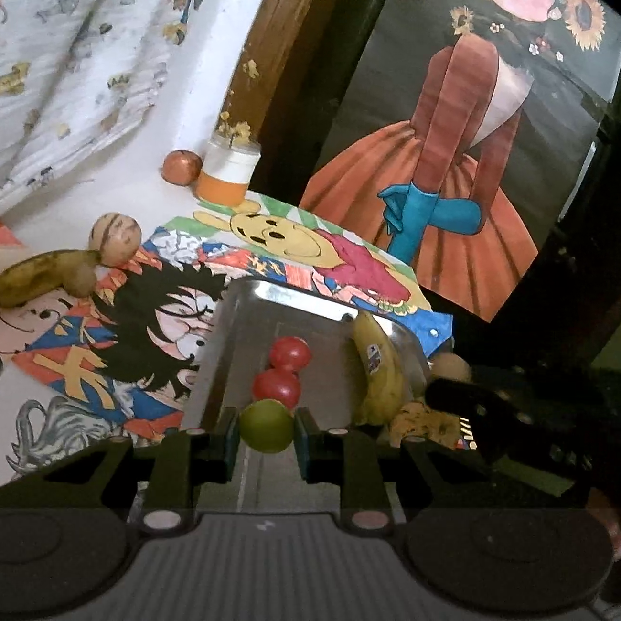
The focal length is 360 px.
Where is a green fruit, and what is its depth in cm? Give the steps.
Position in the image: (266, 423)
Endpoints: (266, 399), (266, 453)
Apparent size = 453 - 399 = 54 px
Real size ≈ 2.3 cm
Depth = focal length * real size / apparent size = 360 * 2.3 / 54 = 15.3 cm
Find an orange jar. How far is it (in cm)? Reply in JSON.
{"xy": [229, 165], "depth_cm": 47.7}
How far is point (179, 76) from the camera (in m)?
0.45
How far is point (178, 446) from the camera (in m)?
0.09
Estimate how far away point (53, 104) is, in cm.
24.7
